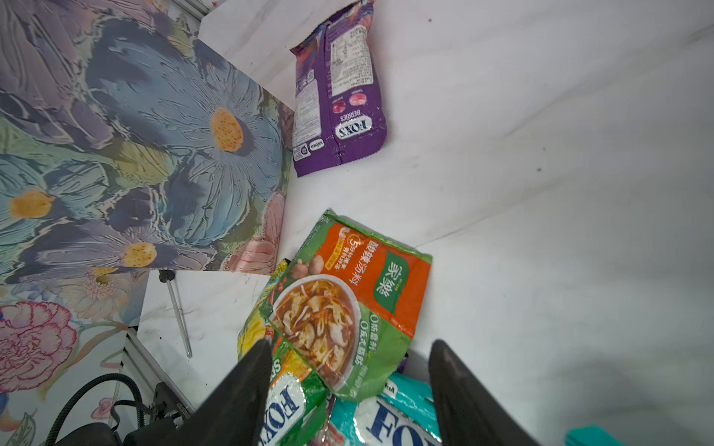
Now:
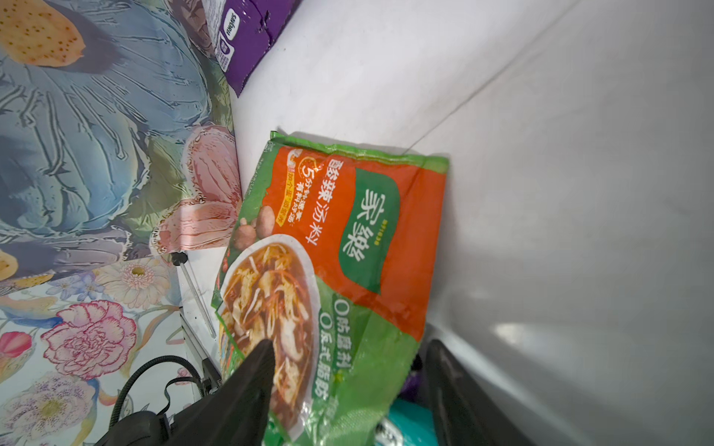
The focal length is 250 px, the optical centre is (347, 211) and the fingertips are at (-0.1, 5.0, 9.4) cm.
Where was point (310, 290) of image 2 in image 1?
[354, 309]
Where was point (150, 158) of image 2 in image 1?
[250, 208]
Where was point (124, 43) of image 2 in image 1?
[257, 140]
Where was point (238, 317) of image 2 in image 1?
[288, 323]
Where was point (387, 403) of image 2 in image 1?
[395, 366]
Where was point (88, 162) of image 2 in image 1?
[222, 205]
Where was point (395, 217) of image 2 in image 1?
[406, 279]
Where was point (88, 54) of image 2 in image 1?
[243, 145]
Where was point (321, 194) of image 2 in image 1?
[362, 257]
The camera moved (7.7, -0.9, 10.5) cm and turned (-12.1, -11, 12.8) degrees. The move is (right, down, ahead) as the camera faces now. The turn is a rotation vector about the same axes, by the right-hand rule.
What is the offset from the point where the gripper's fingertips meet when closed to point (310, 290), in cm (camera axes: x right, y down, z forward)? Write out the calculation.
Match in image 1: (354, 309)
Lens distortion: small
With the camera's turn undone = (354, 309) rotated by (12.1, 11, -12.8) degrees = (416, 245)
Shift in x = 416 − 310 = 106 px
Pixels from centre = 416 − 347 = 69 px
Depth = (focal length × move right − pixels from centre × move ahead) / shift = (250 × 7.7 − 69 × 10.5) / 106 = (1925 − 724.5) / 106 = 1200.5 / 106 = 11.3 cm
Right of the camera ≈ -1.7 cm
Down from the camera ≈ 3.4 cm
From the fingertips = (right, down, depth) − fingertips = (-1.7, 3.4, 11.3) − (-0.1, 5.0, 9.4) = (-1.6, -1.6, 1.9) cm
Between the fingers? no
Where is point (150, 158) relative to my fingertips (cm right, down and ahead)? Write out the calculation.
Match in image 1: (250, 208)
Lens distortion: small
With the camera's turn undone = (250, 208) rotated by (12.1, 11, -12.8) degrees = (297, 172)
Shift in x = 297 − 150 = 147 px
Pixels from centre = 297 − 347 = -50 px
Depth = (focal length × move right − pixels from centre × move ahead) / shift = (250 × 7.7 − (-50) × 10.5) / 147 = (1925 − (-525)) / 147 = 2450 / 147 = 16.7 cm
Right of the camera ≈ -13.2 cm
Down from the camera ≈ -3.2 cm
From the fingertips = (right, down, depth) − fingertips = (-13.2, -3.2, 16.7) − (-0.1, 5.0, 9.4) = (-13.1, -8.2, 7.3) cm
Between the fingers? no
